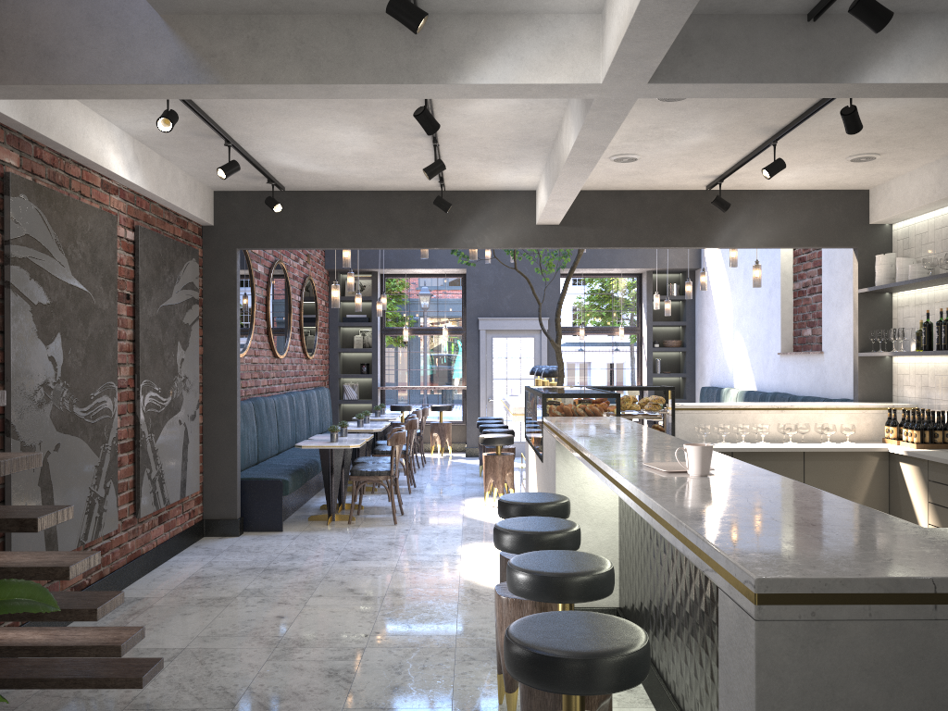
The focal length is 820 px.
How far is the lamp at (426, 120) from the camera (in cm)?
435.3
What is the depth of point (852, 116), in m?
4.314
